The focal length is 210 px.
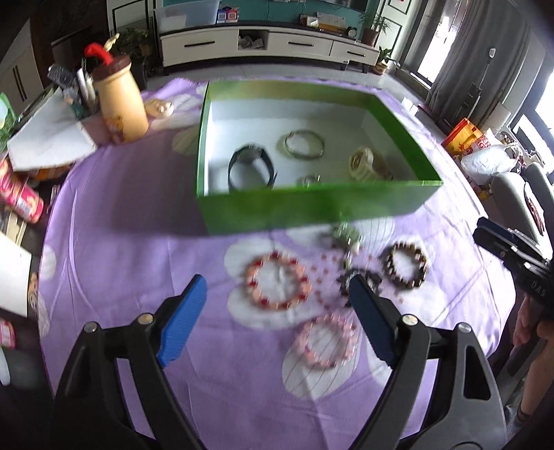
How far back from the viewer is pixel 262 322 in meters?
0.18

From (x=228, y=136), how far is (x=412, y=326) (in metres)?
0.30

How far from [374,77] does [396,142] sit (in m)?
2.29

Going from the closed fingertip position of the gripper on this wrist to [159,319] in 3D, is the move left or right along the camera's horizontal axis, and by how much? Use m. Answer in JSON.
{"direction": "left", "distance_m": 0.046}

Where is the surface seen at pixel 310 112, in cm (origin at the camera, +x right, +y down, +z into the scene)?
(5.5, -18.0, 32.1)

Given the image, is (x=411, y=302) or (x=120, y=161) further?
(x=120, y=161)

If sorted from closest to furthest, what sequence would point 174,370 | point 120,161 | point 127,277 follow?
point 174,370
point 127,277
point 120,161

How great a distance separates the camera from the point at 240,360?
0.510ft

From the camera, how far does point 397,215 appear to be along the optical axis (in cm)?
26.0

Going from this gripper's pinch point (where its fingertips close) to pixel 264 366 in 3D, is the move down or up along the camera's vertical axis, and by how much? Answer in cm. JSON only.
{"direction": "down", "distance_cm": 9.5}

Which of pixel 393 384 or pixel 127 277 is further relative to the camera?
pixel 127 277

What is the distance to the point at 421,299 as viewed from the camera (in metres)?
0.20

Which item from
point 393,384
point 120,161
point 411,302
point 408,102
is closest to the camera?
point 393,384

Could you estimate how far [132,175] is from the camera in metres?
0.24

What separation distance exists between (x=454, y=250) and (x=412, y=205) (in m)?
0.12

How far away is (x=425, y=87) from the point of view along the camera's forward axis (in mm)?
1761

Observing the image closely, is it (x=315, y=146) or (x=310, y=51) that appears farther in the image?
(x=310, y=51)

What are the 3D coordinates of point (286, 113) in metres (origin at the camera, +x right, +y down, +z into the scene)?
(0.016, -0.173, 0.318)

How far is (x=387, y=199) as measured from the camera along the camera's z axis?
0.21 meters

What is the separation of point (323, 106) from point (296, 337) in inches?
13.12

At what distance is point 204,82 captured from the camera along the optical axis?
380 mm

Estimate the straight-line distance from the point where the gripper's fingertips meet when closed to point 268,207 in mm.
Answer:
67

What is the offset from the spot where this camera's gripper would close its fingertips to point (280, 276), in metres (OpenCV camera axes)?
(0.004, 0.020, 0.071)

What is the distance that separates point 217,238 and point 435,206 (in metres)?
0.34

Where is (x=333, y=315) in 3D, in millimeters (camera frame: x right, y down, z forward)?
(54, 92, 186)

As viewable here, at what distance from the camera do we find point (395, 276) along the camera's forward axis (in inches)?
8.31

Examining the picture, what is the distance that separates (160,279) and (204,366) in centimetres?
9.3
